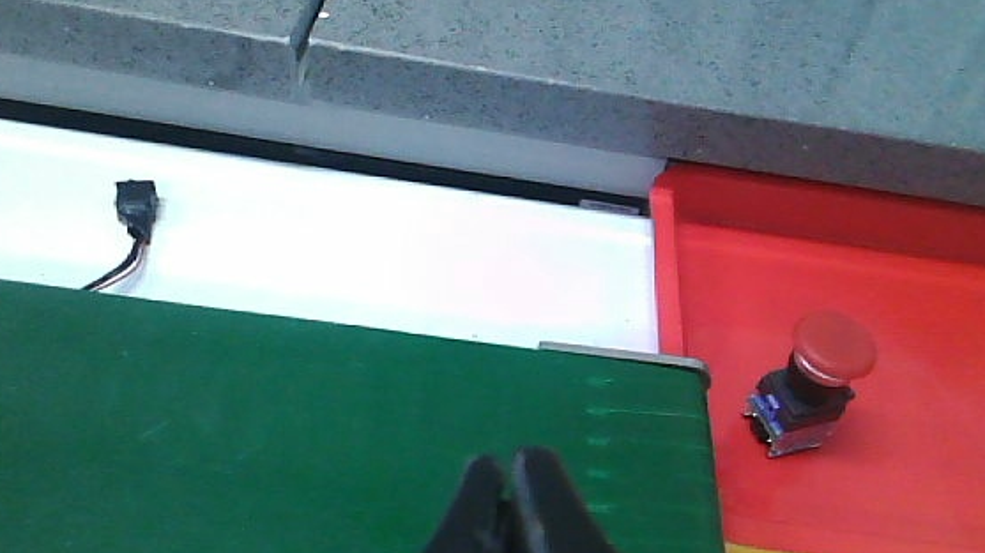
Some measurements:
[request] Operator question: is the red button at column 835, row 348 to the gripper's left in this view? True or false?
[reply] false
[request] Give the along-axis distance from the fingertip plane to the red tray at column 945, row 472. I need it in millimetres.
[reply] 292 millimetres
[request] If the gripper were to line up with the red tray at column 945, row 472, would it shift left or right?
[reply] right
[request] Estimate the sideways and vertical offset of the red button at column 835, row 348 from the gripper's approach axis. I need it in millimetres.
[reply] 145 millimetres to the right, 97 millimetres down
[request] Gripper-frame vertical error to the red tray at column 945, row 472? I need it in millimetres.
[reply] 178 millimetres down
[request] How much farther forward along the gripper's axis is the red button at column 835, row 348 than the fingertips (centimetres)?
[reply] 27 centimetres
